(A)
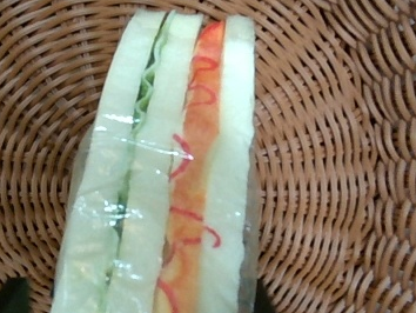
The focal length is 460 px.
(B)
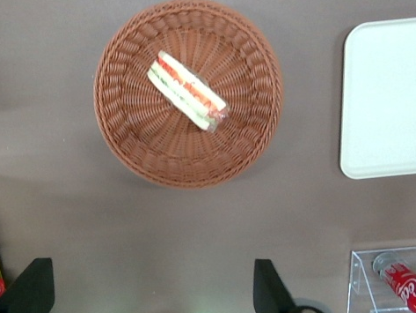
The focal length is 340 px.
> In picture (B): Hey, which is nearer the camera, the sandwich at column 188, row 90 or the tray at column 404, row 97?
the sandwich
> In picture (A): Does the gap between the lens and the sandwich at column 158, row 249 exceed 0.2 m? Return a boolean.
false
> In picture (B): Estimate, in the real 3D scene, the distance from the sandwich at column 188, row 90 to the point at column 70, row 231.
0.370 m
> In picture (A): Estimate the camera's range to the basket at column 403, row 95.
0.188 m
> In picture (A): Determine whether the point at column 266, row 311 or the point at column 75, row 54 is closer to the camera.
the point at column 266, row 311
